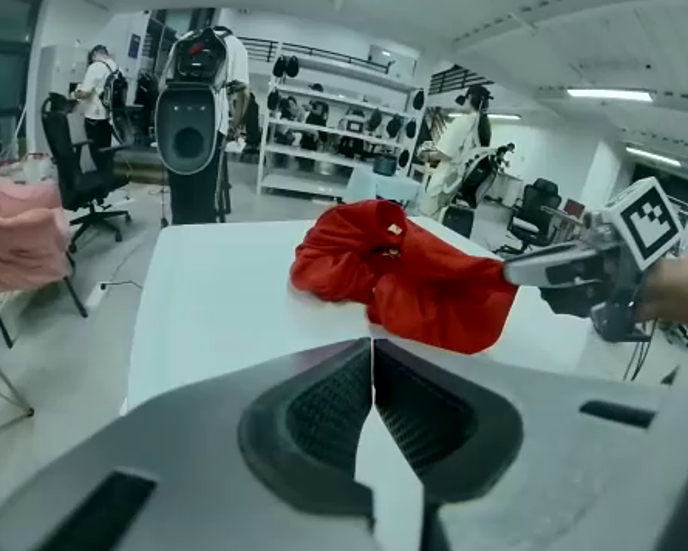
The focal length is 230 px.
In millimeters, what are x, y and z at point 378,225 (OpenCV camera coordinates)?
(51, -75, 344)

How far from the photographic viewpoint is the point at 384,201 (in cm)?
34.9

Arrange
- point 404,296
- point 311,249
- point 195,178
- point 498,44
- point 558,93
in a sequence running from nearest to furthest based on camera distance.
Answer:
point 404,296 → point 311,249 → point 195,178 → point 498,44 → point 558,93

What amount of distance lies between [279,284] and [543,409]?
0.41 m

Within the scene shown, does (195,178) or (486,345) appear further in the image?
(195,178)

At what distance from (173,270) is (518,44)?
4117 millimetres

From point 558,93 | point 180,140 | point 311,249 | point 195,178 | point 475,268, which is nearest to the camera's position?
point 475,268

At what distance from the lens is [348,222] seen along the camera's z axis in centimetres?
35.3

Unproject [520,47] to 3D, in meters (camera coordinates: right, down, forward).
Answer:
(2.374, -2.970, 1.656)

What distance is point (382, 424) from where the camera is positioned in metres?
0.22

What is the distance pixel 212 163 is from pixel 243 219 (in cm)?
113.0

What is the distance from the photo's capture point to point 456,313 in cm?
26.0

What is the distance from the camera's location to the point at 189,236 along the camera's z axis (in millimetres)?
419

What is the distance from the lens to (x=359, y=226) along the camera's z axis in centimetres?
35.0

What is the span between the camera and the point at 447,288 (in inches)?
10.51

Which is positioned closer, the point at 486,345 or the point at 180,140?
the point at 486,345

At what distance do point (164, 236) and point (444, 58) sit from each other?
4345mm

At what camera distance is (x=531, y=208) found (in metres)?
2.39

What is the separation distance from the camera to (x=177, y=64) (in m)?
0.77

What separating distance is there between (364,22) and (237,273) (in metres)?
4.12

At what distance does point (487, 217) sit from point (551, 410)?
15.808 ft

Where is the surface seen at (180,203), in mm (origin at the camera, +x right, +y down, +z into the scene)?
(-1041, -405, 1276)

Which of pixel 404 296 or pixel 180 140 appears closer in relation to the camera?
pixel 404 296
